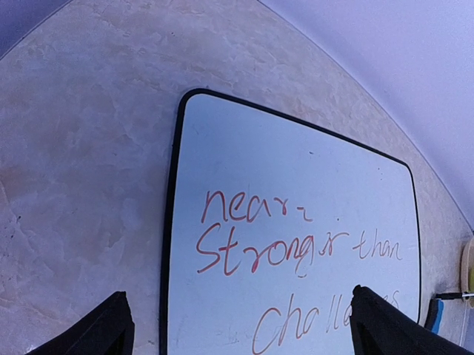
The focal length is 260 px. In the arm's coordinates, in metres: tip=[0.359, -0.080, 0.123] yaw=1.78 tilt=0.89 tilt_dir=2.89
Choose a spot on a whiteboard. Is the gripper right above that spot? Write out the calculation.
Whiteboard: pixel (289, 214)
Spot straight below the gripper: (171, 283)
Gap right in the picture ≈ 0.117 m
Gap up in the picture ≈ 0.063 m
Picture right, in the arm's axes = (cos(yaw), sin(yaw)) = (cos(1.78), sin(1.78)) = (-0.208, 0.978)
Picture up, in the arm's axes = (-sin(yaw), cos(yaw)) = (-0.978, -0.208)
Move = gap right · picture right + gap up · picture up = 0.117 · (-0.208, 0.978) + 0.063 · (-0.978, -0.208) = (-0.086, 0.101) m
Goal = tip + move = (0.359, -0.080) + (-0.086, 0.101) = (0.273, 0.021) m
Length of the move = √((-0.086)² + 0.101²) = 0.133 m
Lined up (within 0.02 m)? 0.133 ≥ 0.02, so no
